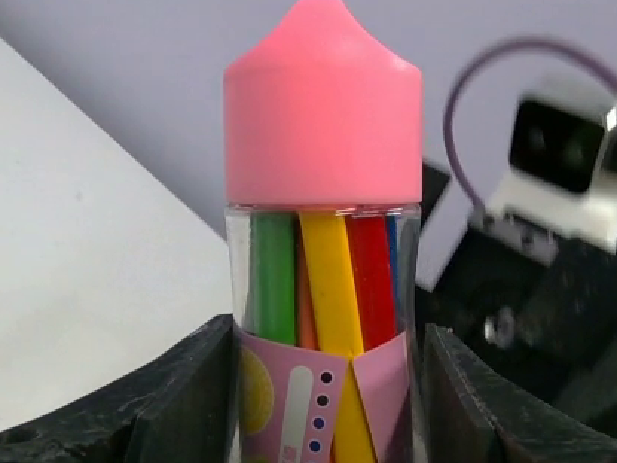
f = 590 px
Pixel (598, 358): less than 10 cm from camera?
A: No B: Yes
A
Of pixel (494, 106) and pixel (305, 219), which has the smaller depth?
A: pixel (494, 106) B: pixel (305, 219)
B
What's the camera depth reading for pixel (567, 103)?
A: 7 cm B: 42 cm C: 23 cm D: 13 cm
C
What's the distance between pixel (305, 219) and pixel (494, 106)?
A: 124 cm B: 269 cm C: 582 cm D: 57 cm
D
